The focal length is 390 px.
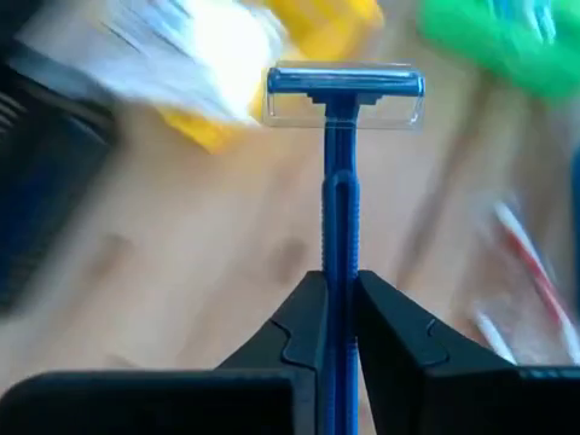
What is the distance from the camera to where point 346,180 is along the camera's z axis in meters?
0.095

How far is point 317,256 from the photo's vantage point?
0.836ft

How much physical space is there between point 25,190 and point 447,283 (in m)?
0.279

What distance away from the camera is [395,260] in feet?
0.839

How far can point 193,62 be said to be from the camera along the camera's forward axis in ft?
0.680

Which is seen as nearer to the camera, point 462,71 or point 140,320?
point 140,320

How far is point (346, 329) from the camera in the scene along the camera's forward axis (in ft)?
0.310

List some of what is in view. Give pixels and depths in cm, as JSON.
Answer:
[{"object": "blue razor", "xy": [341, 181], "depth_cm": 9.5}]

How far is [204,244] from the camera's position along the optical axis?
0.255 metres

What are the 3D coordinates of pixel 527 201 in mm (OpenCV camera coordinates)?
(169, -12, 270)

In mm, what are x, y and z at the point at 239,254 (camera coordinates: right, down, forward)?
(-32, 24, 254)

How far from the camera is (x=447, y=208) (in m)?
0.267

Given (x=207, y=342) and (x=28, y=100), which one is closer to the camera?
(x=207, y=342)

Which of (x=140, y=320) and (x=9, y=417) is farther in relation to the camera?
(x=140, y=320)

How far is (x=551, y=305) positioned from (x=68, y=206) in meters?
0.320

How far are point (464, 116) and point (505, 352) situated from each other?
16.7 cm

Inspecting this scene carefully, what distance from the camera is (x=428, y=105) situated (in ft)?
0.948

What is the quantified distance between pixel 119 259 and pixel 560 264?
291mm
